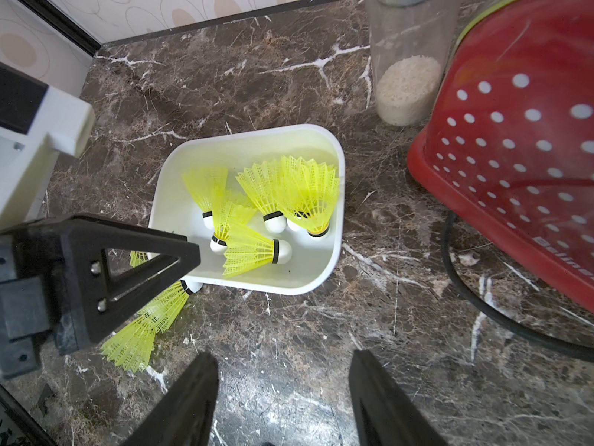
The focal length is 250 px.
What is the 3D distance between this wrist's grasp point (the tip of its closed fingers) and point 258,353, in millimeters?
227

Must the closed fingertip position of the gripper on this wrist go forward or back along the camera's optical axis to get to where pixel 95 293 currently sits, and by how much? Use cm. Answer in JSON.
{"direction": "forward", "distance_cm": 4.1}

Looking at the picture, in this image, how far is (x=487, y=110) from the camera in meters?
0.137

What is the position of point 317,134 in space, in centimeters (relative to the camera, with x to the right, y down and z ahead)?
(2.1, -8.4, 25.4)

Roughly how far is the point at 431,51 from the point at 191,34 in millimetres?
456

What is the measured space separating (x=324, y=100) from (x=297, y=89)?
0.157 ft

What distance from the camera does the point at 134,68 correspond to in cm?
50.9

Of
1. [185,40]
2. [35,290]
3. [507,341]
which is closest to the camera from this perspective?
[35,290]

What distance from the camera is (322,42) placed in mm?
356

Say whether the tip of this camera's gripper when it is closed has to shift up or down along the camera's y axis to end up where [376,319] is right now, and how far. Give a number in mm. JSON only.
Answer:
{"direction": "down", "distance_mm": 43}

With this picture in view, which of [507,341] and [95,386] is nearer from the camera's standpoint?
[507,341]

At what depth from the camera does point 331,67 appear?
13.50 inches

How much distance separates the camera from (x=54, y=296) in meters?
0.123

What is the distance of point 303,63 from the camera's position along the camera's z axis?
0.360 meters

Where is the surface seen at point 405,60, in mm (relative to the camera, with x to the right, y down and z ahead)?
(93, -129, 218)

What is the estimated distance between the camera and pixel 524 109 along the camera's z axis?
4.75 inches

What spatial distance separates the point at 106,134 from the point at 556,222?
2.207ft

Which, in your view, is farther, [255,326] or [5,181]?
[255,326]

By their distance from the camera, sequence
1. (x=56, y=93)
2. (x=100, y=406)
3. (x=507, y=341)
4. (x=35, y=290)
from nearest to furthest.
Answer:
1. (x=35, y=290)
2. (x=56, y=93)
3. (x=507, y=341)
4. (x=100, y=406)

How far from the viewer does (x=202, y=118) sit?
40.9cm

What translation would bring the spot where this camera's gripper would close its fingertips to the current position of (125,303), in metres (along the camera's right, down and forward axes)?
(-0.102, -0.004, 0.054)

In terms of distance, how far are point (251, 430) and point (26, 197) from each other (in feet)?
0.965

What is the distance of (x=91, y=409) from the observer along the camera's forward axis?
1.207 ft

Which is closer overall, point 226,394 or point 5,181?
point 5,181

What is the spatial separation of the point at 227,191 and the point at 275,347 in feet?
0.634

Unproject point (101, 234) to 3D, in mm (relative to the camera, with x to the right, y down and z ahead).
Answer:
(-113, 6, 138)
